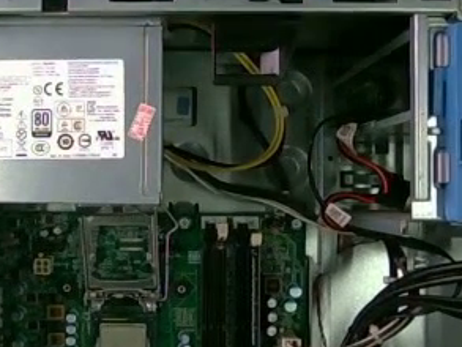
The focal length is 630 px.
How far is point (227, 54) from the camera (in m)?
0.273
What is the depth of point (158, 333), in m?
0.408
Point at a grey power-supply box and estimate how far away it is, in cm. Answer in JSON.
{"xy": [16, 111], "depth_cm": 26.9}
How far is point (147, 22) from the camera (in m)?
0.266
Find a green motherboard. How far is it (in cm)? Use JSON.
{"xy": [90, 332], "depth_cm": 40.8}
